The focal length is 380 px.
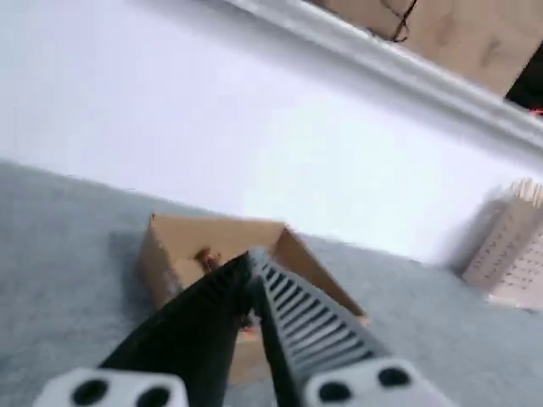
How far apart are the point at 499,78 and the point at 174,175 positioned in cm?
44.8

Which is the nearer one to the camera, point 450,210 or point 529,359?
point 529,359

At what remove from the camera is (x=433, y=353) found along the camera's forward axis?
1.308 ft

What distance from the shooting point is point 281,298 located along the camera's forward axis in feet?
0.325

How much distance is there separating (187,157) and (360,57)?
23.4cm

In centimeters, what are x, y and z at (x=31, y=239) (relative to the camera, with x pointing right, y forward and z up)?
(-19.3, 31.2, -2.9)

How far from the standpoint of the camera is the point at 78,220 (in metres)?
0.357

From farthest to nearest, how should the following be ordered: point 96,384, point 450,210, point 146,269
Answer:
point 450,210 > point 146,269 > point 96,384

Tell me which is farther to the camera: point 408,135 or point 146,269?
point 408,135

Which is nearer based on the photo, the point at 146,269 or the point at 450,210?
the point at 146,269

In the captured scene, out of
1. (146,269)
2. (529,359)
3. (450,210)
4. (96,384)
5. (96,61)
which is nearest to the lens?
(96,384)

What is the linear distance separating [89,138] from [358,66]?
319mm

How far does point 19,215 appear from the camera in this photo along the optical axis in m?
0.330

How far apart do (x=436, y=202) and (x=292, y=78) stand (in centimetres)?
30.2

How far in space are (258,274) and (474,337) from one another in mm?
453

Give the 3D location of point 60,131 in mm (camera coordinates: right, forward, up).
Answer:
(-225, 414, 77)

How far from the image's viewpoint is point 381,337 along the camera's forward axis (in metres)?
0.386

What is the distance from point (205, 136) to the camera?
1.486 ft

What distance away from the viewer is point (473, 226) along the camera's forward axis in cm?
62.6

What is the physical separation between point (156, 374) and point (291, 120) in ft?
1.370

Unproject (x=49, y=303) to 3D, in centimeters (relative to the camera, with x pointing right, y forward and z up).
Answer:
(-15.1, 26.4, -6.9)

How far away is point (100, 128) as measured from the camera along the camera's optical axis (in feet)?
1.383

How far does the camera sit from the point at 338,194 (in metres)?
0.537
